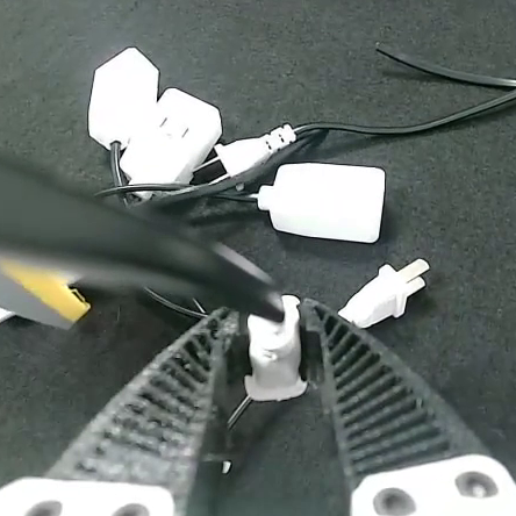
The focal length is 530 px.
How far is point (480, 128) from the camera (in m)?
0.264
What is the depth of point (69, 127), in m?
0.284
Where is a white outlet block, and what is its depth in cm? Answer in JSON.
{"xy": [324, 202], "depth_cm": 22.3}
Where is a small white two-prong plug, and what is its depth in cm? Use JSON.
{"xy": [274, 360], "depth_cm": 12.0}
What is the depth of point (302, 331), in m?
0.123
